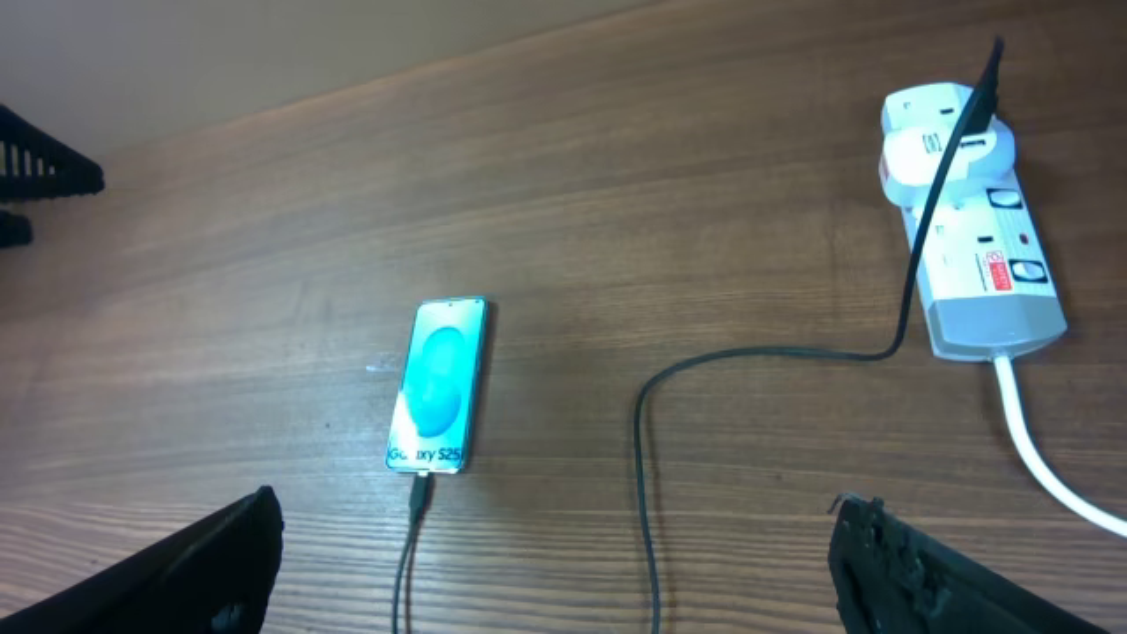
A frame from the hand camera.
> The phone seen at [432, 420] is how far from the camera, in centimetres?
About 44.8 centimetres
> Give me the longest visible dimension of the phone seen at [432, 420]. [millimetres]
About 145 millimetres
